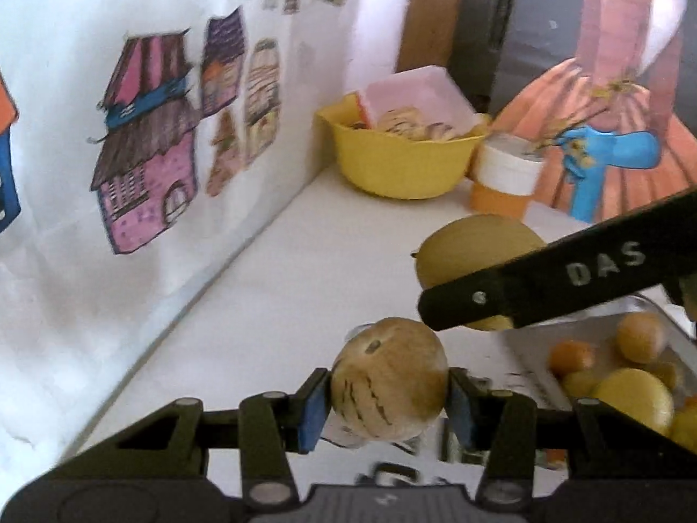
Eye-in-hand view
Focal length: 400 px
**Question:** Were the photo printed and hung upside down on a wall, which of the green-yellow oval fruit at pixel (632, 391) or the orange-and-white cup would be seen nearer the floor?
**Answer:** the orange-and-white cup

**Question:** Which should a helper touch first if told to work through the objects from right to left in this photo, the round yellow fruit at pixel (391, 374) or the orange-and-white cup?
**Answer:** the orange-and-white cup

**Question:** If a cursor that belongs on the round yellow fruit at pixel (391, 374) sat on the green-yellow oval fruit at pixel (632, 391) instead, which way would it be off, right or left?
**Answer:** right

